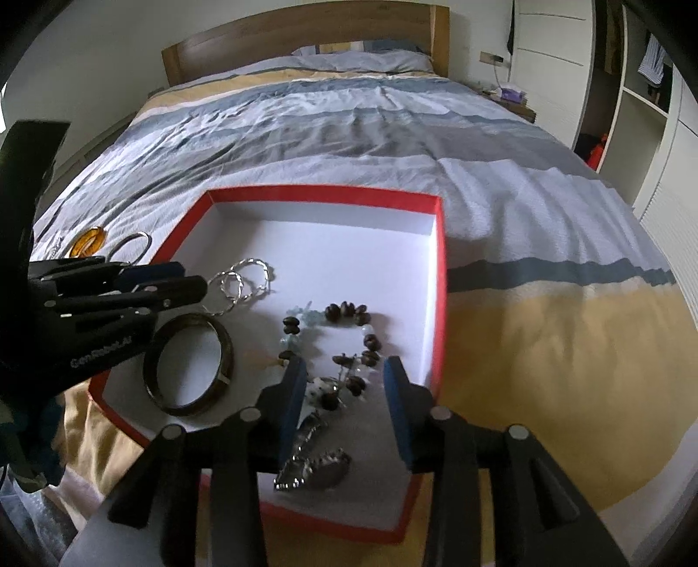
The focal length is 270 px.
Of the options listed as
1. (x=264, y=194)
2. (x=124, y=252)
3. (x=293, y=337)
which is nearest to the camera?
(x=293, y=337)

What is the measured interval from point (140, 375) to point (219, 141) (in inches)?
17.98

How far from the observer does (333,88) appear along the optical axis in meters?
0.682

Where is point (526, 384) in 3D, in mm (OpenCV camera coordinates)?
(106, 53, 125)

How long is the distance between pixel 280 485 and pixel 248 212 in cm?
21.5

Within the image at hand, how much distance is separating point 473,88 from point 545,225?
5.704 feet

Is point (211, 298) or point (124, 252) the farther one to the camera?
point (124, 252)

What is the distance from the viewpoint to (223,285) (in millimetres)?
191

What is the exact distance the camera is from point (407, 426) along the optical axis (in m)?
0.073

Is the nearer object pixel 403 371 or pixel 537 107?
pixel 403 371

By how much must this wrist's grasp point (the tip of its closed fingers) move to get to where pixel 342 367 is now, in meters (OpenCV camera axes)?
(-0.003, 0.006, 0.021)

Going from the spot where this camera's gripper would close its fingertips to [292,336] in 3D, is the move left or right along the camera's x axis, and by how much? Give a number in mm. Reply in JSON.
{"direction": "left", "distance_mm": 33}

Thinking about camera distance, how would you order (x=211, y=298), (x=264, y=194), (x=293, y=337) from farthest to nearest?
1. (x=264, y=194)
2. (x=211, y=298)
3. (x=293, y=337)

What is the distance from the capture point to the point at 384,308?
0.560 feet

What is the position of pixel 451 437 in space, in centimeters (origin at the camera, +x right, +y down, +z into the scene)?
(3.0, 4.1, 6.4)

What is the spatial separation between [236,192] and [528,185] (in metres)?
0.313

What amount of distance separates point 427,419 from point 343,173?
25.4 cm

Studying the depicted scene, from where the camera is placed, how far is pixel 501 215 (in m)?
0.211

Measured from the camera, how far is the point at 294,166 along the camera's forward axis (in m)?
0.287

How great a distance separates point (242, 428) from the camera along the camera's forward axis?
6.7cm

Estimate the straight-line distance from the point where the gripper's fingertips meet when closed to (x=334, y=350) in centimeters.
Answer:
2.9

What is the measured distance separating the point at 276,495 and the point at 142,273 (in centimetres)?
16.0

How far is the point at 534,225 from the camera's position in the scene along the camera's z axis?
0.200 metres

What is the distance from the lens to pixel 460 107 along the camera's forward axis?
484 mm

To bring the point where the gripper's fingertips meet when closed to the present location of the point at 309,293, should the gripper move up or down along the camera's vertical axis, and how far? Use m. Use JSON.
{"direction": "up", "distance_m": 0.036}

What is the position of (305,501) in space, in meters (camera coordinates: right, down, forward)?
(-0.020, 0.105, 0.104)

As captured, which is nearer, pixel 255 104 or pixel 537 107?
pixel 255 104
